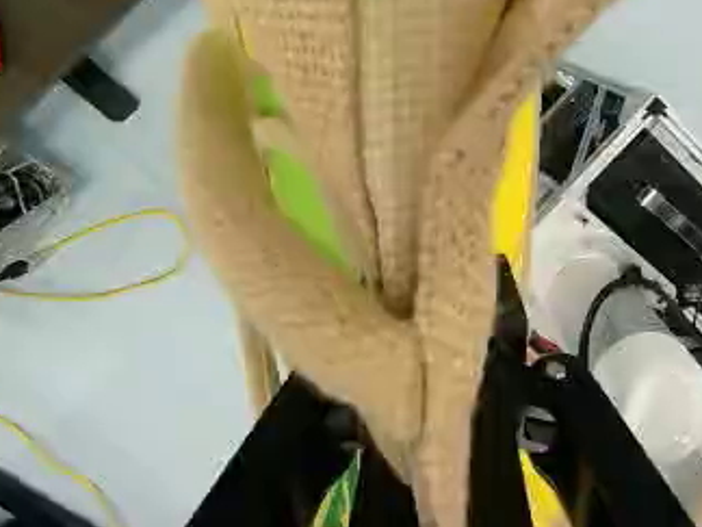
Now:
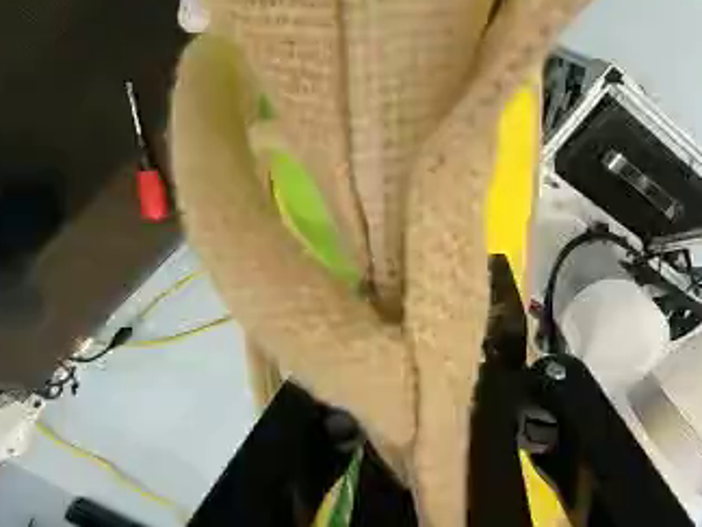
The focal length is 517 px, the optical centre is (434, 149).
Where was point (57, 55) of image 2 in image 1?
out of view
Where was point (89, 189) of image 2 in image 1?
out of view
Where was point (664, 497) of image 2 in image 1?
on the gripper
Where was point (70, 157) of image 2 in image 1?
out of view
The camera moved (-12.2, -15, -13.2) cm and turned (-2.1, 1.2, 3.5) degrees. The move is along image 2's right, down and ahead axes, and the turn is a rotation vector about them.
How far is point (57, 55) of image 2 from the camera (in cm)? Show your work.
Match in image 1: out of view, so can't triangulate
Depth ≈ 57.9 cm
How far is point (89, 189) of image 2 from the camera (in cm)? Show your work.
Match in image 1: out of view, so can't triangulate
Depth ≈ 63.1 cm
